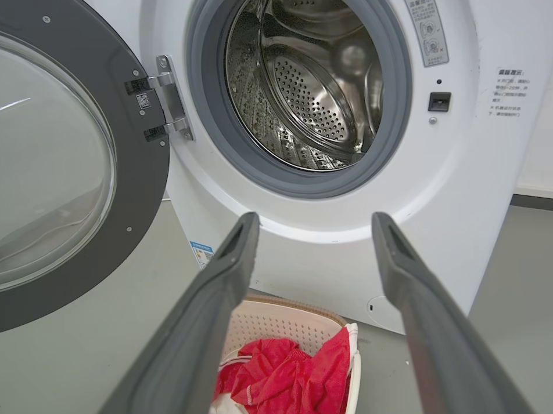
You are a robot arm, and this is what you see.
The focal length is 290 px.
Say the depth of the surface at (179, 207). Answer in centimeters. Answer in JSON.

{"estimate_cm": 65.6}

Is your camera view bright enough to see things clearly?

Yes, the scene is evenly and brightly lit, and most of it looks clear.

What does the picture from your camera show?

It shows a white front-loading washing machine with its round door open and an empty-looking metal drum, with a light-colored basket holding red and white fabric on the floor below, seen between two dark gripper fingers.

Is distance camera to the surface at (480, 219) smaller than 20 centimetres? Answer in JSON.

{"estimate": false}

I want to know how far the surface at (270, 223) is from the camera. Answer in centimeters. Answer in JSON.

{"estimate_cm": 56.0}

Tell me which of the surface at (238, 257) and the hinge located at (172, 97) is more distant from the lens. Answer in JSON.

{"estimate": "hinge located at (172, 97)"}

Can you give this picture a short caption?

An open front-loading washing machine with a basket of red laundry in front of it.

